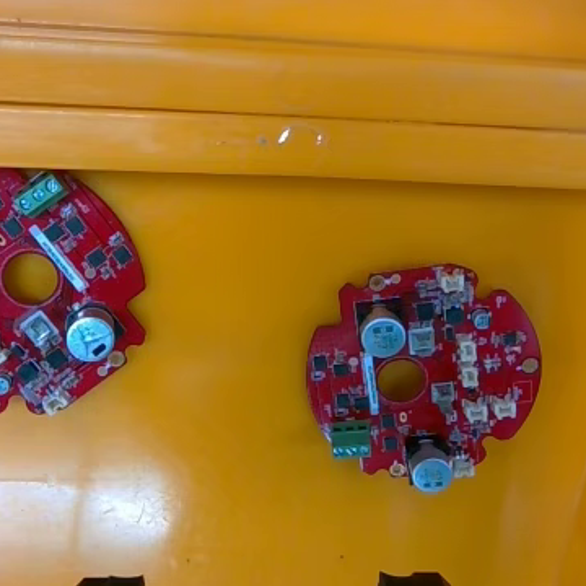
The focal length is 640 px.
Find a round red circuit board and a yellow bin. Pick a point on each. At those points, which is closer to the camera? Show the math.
Round red circuit board: at (472, 368), depth ≈ 24.4 cm
Yellow bin: at (274, 54), depth ≈ 15.5 cm
Compare the depths: 15.5 < 24.4
Answer: yellow bin
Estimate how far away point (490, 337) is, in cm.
24.3
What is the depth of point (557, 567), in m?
0.302
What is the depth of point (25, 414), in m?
0.252
